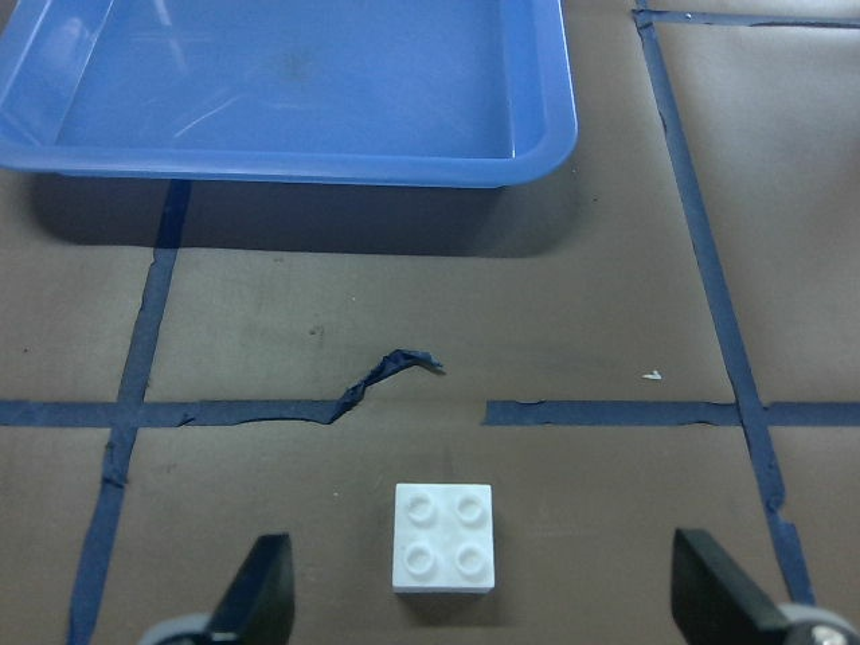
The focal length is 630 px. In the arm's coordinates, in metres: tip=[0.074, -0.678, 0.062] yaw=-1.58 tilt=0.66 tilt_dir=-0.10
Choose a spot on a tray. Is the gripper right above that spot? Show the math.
Tray: at (405, 93)
Spot straight below the gripper: (464, 574)
Error right in the image: about -0.020 m
Error up in the image: about 0.234 m
Image right, in the arm's axes = (cos(yaw), sin(yaw)) = (cos(-1.58), sin(-1.58)) = (-0.009, -1.000)
Image up, in the arm's axes = (-sin(yaw), cos(yaw)) = (1.000, -0.009)
Move = error right * image right + error up * image up = -0.020 * (-0.009, -1.000) + 0.234 * (1.000, -0.009) = (0.234, 0.018) m
Target = tip + move = (0.074, -0.678) + (0.234, 0.018) = (0.308, -0.660) m
Distance to move = sqrt(0.234^2 + 0.018^2) = 0.235 m
Lined up (within 0.02 m)? 0.235 >= 0.02, so no
